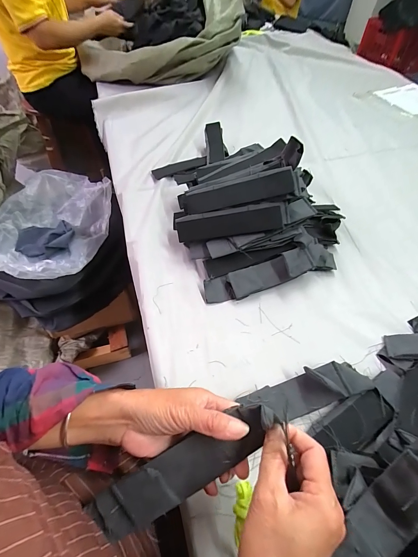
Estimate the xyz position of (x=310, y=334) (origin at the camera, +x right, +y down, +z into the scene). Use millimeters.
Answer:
(163, 89, 450)

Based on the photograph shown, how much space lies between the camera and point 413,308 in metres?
0.480

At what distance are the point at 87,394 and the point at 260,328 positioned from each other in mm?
273

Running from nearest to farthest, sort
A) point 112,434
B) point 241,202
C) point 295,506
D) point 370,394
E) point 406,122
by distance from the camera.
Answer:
point 295,506 → point 112,434 → point 370,394 → point 241,202 → point 406,122

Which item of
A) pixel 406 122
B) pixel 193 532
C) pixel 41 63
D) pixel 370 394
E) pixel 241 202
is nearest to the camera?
pixel 193 532

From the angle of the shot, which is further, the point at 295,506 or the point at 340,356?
the point at 340,356

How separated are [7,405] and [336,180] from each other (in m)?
0.813

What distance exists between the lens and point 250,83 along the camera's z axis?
46.45 inches

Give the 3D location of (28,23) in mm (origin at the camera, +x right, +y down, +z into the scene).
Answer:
(-627, -884, 973)

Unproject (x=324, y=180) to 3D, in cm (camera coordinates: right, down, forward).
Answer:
(29.8, -25.2, 72.3)

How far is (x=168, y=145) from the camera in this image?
0.799 m

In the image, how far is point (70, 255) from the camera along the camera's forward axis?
854 millimetres

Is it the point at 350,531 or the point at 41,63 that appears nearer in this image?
the point at 350,531

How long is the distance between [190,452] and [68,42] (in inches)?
58.12

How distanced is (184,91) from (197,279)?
2.893 ft

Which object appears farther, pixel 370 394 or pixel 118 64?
pixel 118 64

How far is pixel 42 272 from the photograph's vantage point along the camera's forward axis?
2.408ft

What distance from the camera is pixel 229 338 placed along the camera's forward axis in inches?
17.28

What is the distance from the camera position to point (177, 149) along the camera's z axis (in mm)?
777

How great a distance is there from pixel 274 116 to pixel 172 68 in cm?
41.9

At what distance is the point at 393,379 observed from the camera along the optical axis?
39.4 cm

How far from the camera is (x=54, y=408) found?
0.259 meters

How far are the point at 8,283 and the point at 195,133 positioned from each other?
0.706 meters
